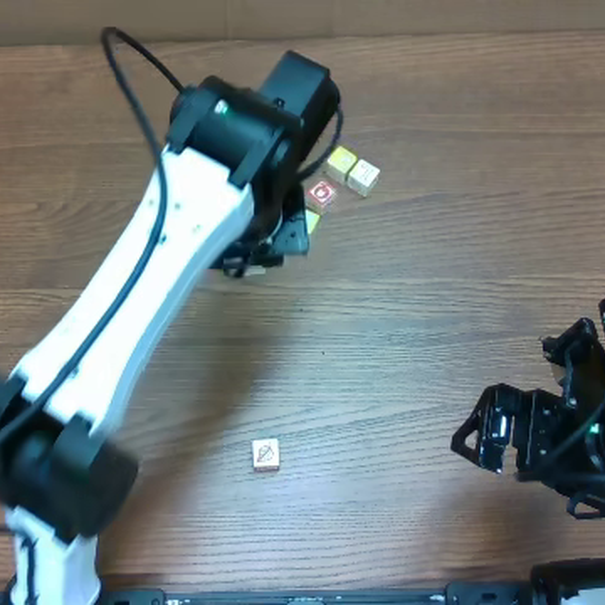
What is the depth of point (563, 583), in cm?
67.9
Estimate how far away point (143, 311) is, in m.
0.466
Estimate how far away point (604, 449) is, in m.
0.541
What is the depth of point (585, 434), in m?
0.555
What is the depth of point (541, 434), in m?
0.581
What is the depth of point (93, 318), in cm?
46.4
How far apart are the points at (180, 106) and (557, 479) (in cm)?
38.7
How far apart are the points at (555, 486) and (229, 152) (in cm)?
42.2
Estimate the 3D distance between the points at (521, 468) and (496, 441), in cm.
2.7
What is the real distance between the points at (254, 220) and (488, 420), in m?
0.239
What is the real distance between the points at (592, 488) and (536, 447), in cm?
5.6
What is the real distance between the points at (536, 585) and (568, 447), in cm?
20.7
